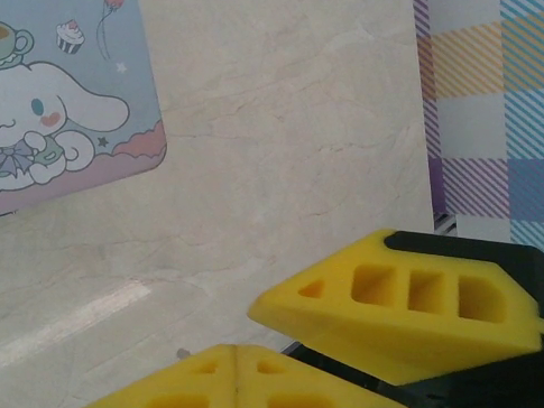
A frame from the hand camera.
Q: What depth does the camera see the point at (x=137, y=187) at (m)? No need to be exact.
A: 0.33 meters
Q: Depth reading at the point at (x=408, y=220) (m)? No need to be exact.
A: 0.60 meters
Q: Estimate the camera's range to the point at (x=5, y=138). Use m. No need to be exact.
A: 0.20 meters
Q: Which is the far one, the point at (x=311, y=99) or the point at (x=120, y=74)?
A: The point at (x=311, y=99)
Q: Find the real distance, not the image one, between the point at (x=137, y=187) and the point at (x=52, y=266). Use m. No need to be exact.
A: 0.08 meters
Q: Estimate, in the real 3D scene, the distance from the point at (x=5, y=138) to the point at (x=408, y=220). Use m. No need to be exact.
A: 0.51 meters
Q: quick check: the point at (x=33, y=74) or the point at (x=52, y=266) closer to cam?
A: The point at (x=33, y=74)
